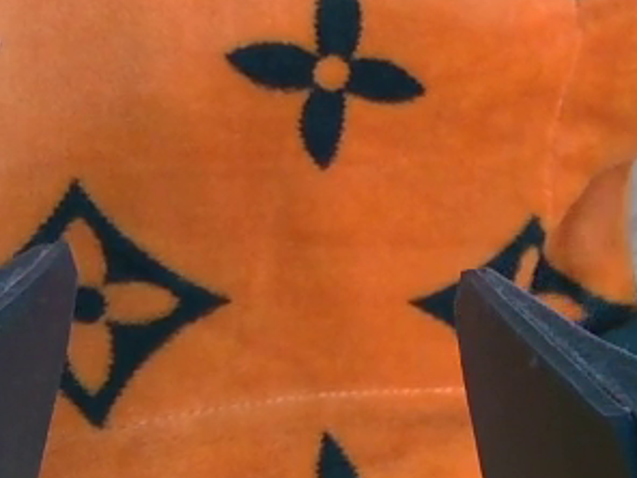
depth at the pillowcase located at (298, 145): 243 millimeters
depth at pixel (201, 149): 230 millimeters
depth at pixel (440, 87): 257 millimeters
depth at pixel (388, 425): 258 millimeters
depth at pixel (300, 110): 240 millimeters
